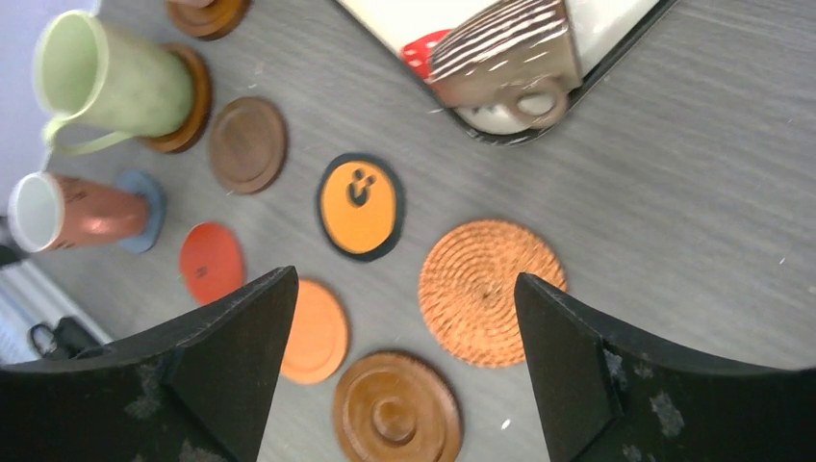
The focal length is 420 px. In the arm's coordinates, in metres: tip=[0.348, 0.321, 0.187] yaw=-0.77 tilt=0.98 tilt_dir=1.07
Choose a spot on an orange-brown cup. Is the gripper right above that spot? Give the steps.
Orange-brown cup: at (69, 212)
Spot straight below the gripper: (489, 266)
Offset right in the picture ≈ -0.340 m
Offset up in the picture ≈ 0.042 m
Picture right, in the arm's axes = (cos(yaw), sin(yaw)) = (cos(-0.77), sin(-0.77)) = (0.718, -0.696)
Picture up, in the arm's axes = (-sin(yaw), cos(yaw)) = (0.696, 0.718)
Move = offset right · picture right + offset up · picture up = -0.340 · (0.718, -0.696) + 0.042 · (0.696, 0.718) = (-0.215, 0.267) m
Goal = tip + move = (0.348, 0.321) + (-0.215, 0.267) = (0.133, 0.588) m
Length of the move = √((-0.215)² + 0.267²) = 0.343 m
Lined up (within 0.02 m)? 0.343 ≥ 0.02, so no
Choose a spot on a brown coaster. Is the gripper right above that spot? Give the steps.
Brown coaster: at (488, 250)
Spot straight below the gripper: (489, 266)
Offset right in the picture ≈ -0.001 m
Offset up in the picture ≈ 0.011 m
Picture right, in the arm's axes = (cos(yaw), sin(yaw)) = (cos(-0.77), sin(-0.77)) = (0.718, -0.696)
Picture up, in the arm's axes = (-sin(yaw), cos(yaw)) = (0.696, 0.718)
Move = offset right · picture right + offset up · picture up = -0.001 · (0.718, -0.696) + 0.011 · (0.696, 0.718) = (0.007, 0.009) m
Goal = tip + move = (0.348, 0.321) + (0.007, 0.009) = (0.355, 0.330) m
Length of the move = √(0.007² + 0.009²) = 0.011 m
Lined up (within 0.02 m)? 0.011 < 0.02, so yes
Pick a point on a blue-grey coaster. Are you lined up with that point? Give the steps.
Blue-grey coaster: at (134, 182)
Spot straight below the gripper: (489, 266)
Offset right in the picture ≈ -0.377 m
Offset up in the picture ≈ 0.083 m
Picture right, in the arm's axes = (cos(yaw), sin(yaw)) = (cos(-0.77), sin(-0.77)) = (0.718, -0.696)
Picture up, in the arm's axes = (-sin(yaw), cos(yaw)) = (0.696, 0.718)
Move = offset right · picture right + offset up · picture up = -0.377 · (0.718, -0.696) + 0.083 · (0.696, 0.718) = (-0.213, 0.322) m
Goal = tip + move = (0.348, 0.321) + (-0.213, 0.322) = (0.135, 0.643) m
Length of the move = √((-0.213)² + 0.322²) = 0.386 m
Lined up (within 0.02 m)? 0.386 ≥ 0.02, so no
